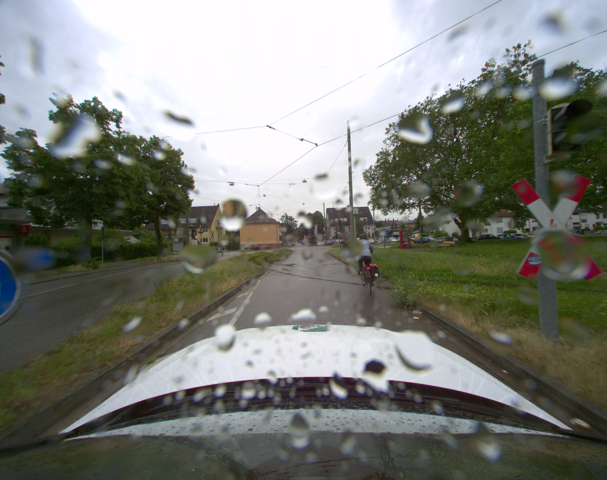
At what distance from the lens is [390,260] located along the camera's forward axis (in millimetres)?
9510

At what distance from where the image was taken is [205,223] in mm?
63784

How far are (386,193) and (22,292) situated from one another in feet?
91.2

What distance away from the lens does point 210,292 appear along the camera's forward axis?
6137mm

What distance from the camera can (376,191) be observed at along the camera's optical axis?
95.1ft

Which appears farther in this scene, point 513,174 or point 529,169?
point 513,174

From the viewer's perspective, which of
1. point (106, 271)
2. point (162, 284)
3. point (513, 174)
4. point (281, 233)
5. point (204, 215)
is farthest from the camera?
point (281, 233)

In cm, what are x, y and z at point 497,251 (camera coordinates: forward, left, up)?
(1412, -1181, -81)

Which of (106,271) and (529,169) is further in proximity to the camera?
(529,169)

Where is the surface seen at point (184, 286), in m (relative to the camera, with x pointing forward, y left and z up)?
(7.00, 3.79, -1.47)

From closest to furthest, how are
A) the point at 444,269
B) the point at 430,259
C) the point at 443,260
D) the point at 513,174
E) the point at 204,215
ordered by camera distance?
1. the point at 444,269
2. the point at 443,260
3. the point at 430,259
4. the point at 513,174
5. the point at 204,215

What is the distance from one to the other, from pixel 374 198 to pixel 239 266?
79.6ft

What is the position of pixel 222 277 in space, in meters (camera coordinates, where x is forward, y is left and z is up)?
(8.05, 3.04, -1.34)

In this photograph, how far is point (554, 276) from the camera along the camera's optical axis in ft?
20.5

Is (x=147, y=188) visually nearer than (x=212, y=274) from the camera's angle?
No

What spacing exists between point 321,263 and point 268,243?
46673 millimetres

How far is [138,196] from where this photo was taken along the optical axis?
19.1m

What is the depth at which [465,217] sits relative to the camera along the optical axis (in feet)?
10.4

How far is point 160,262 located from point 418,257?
72.2 feet

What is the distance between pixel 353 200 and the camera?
19373mm

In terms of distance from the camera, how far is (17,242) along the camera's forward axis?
16.3 meters

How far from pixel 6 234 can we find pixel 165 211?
34.5ft

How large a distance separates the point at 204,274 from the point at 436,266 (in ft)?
27.6
